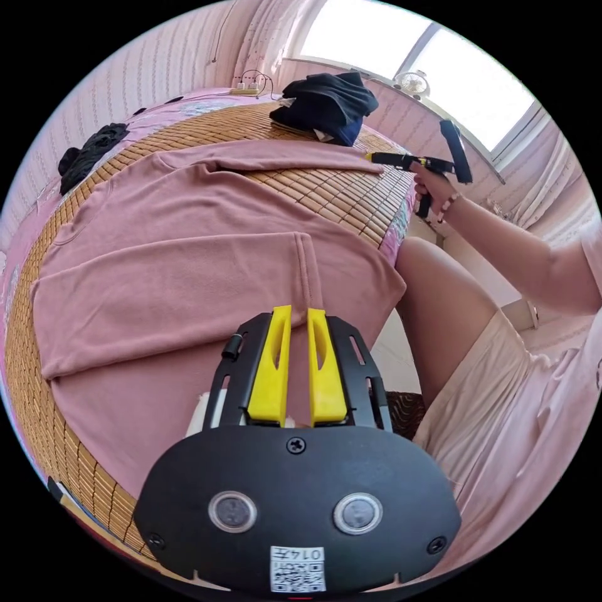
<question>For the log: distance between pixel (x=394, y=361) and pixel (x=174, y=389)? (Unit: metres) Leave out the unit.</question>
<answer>1.067</answer>
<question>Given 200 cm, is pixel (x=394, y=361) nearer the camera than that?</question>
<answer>Yes.</answer>
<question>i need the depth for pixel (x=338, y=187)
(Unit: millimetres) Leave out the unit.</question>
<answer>336</answer>
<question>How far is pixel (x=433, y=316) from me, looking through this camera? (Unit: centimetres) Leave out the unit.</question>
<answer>25.9</answer>
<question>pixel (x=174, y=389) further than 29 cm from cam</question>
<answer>No.</answer>
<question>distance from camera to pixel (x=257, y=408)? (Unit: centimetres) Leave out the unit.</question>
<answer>6.1</answer>
